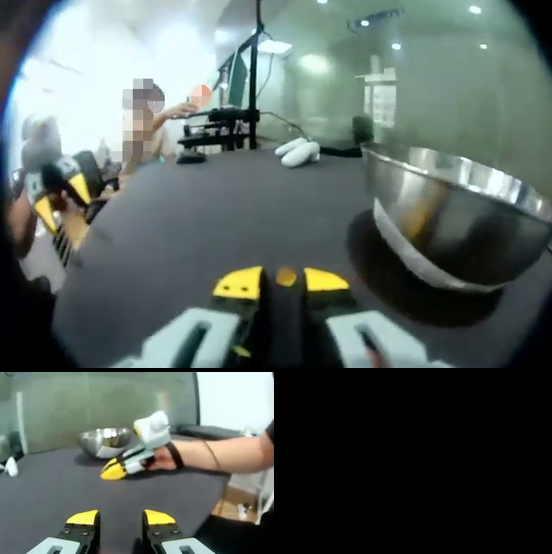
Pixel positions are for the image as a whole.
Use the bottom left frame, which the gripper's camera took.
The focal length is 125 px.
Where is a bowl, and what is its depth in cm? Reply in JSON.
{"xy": [104, 440], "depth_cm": 35.2}
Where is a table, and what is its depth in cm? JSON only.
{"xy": [29, 503], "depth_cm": 19.5}
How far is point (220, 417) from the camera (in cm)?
110.3
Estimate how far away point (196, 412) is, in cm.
135.9
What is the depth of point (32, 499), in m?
0.208
